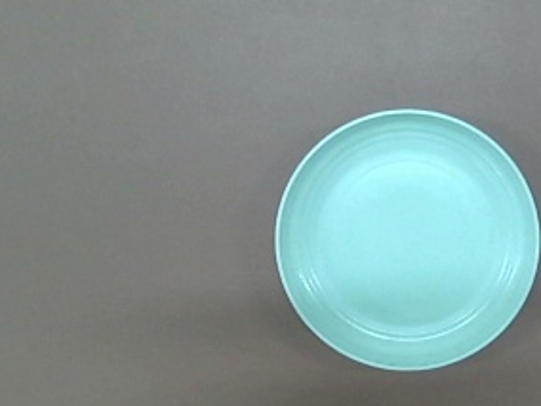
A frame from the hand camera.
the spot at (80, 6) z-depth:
59.2 cm.
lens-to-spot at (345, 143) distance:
55.4 cm.
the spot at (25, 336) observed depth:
62.8 cm.
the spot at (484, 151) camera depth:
53.2 cm.
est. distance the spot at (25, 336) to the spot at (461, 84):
39.8 cm.
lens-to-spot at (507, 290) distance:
53.9 cm.
